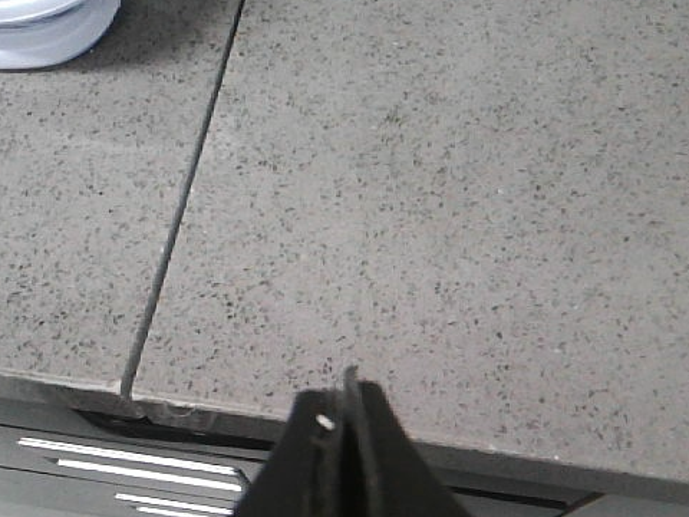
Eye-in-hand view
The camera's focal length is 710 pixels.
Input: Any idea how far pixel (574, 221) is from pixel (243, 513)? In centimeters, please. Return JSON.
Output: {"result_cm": 24.9}
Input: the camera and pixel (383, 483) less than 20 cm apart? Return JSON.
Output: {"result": true}
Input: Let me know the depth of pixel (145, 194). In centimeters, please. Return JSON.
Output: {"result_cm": 30.5}
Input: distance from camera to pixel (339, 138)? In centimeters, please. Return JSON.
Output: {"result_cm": 31.9}
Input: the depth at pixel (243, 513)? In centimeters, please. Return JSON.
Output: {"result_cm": 7.8}
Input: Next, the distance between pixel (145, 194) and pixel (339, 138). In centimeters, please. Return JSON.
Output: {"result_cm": 8.9}
